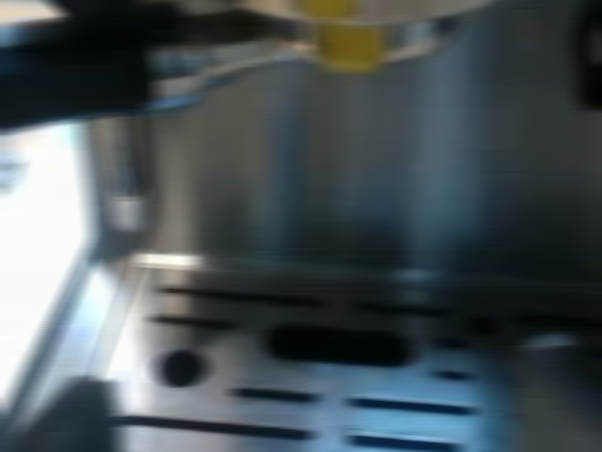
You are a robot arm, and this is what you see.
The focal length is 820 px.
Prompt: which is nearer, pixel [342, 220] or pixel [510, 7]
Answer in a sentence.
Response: Of pixel [342, 220] and pixel [510, 7], the lower depth value goes to pixel [510, 7].

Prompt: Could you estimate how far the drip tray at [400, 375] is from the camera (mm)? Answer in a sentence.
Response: Judging by eye, the drip tray at [400, 375] is 296 mm from the camera.

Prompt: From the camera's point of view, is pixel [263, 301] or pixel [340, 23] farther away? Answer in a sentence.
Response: Out of pixel [340, 23] and pixel [263, 301], the one further from the camera is pixel [263, 301].

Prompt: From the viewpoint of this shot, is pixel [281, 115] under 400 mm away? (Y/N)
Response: Y

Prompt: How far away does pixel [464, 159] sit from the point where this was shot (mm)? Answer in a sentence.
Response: The distance from the camera to pixel [464, 159] is 304 mm.

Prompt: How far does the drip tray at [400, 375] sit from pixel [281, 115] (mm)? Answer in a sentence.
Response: The Euclidean distance from pixel [281, 115] to the drip tray at [400, 375] measures 104 mm.

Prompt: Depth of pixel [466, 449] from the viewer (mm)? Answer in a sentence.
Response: In this image, the depth of pixel [466, 449] is roughly 271 mm.

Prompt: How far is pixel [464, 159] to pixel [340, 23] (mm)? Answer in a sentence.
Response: The actual distance between pixel [464, 159] and pixel [340, 23] is close to 136 mm.

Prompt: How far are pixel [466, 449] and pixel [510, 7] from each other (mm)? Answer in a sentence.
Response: A string stretched from pixel [466, 449] to pixel [510, 7] would measure 146 mm.

